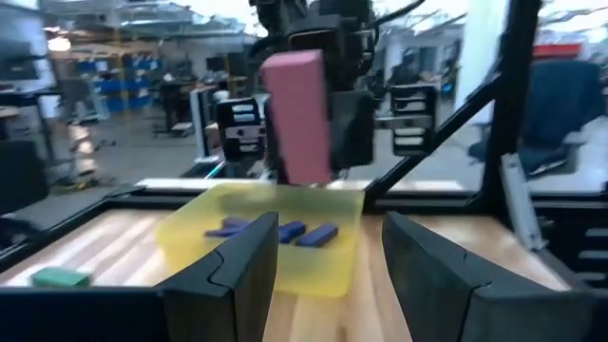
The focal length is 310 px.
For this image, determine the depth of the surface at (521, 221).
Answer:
approx. 0.465 meters
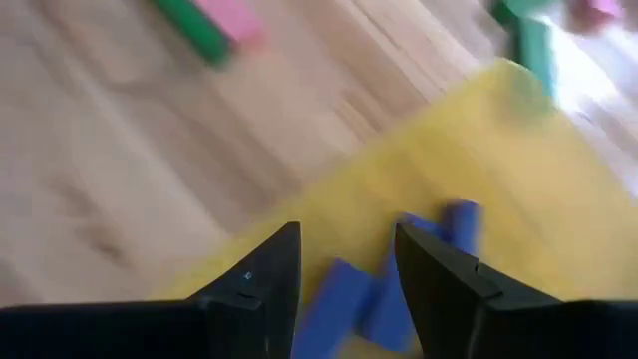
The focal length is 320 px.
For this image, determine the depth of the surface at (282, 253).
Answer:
approx. 0.081 meters
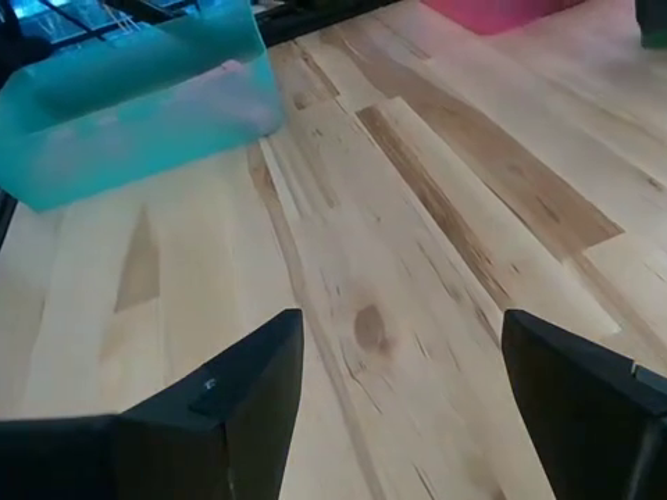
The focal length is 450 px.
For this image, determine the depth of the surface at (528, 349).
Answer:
approx. 0.089 meters
